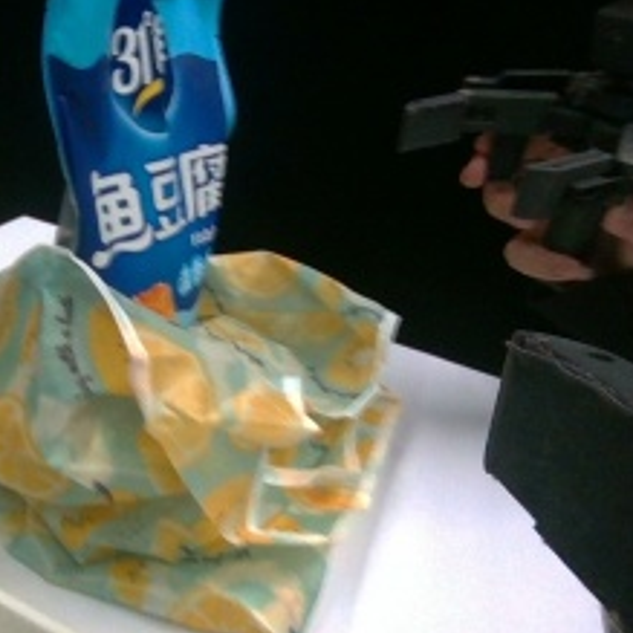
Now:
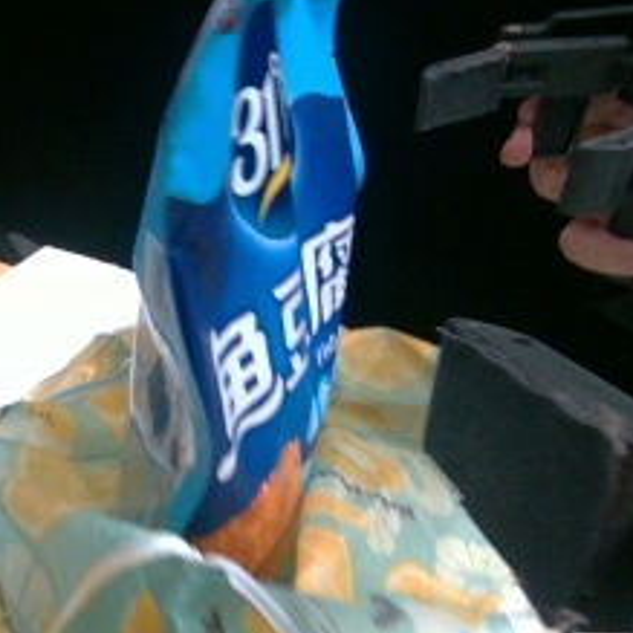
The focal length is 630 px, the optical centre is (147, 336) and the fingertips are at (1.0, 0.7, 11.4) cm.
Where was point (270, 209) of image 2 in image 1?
[143, 108]
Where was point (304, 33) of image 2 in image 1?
[189, 14]
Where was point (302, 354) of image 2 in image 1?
[171, 220]
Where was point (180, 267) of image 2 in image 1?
[65, 110]
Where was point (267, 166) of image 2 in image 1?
[140, 80]
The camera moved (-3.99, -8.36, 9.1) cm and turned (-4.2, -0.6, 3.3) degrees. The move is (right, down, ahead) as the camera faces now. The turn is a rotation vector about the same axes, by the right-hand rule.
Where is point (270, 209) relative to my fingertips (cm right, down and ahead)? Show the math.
In image 1: (143, 108)
Lens distortion: small
With the camera's turn undone = (143, 108) rotated by (4.2, 0.6, -3.3) degrees = (135, 55)
Shift in y = 55 - 209 = -154 px
Pixels from centre = 55 - 336 = -281 px
Depth = (focal length · move down - pixels from centre · move ahead) / shift = (630 · (-8.36) - (-281) · 9.1) / (-154) = (-5266.8 - (-2557.1)) / (-154) = -2709.7 / (-154) = 17.6 cm
Right of the camera = (x - centre x) · depth / focal length = (270 - 147) · 17.6 / 630 = 3.4 cm
Down from the camera = (y - centre y) · depth / focal length = (209 - 336) · 17.6 / 630 = -3.5 cm
From the fingertips = (right, down, depth) - fingertips = (3.4, -3.5, 17.6) - (1.0, 0.7, 11.4) = (2.4, -4.2, 6.2) cm
Between the fingers? no
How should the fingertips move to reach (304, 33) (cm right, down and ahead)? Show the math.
In image 1: (189, 14)
Lens distortion: small
With the camera's turn undone = (189, 14) rotated by (4.2, 0.6, -3.3) degrees = (177, -49)
Shift in x = 177 - 304 = -127 px
Pixels from centre = 177 - 147 = 30 px
Depth = (focal length · move right - pixels from centre · move ahead) / shift = (630 · (-3.99) - 30 · 9.1) / (-127) = (-2513.7 - 273) / (-127) = -2786.7 / (-127) = 21.9 cm
Right of the camera = (x - centre x) · depth / focal length = (304 - 147) · 21.9 / 630 = 5.5 cm
Down from the camera = (y - centre y) · depth / focal length = (33 - 336) · 21.9 / 630 = -10.5 cm
From the fingertips = (right, down, depth) - fingertips = (5.5, -10.5, 21.9) - (1.0, 0.7, 11.4) = (4.5, -11.2, 10.5) cm
Between the fingers? no
